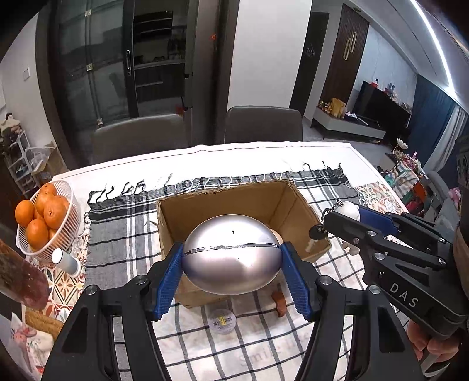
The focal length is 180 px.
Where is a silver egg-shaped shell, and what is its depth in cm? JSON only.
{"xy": [231, 257], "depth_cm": 9.7}
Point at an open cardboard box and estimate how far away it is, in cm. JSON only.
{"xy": [234, 202], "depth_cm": 31.6}
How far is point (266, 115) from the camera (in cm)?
68.7
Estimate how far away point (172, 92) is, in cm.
268.3
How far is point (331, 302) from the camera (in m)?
0.059
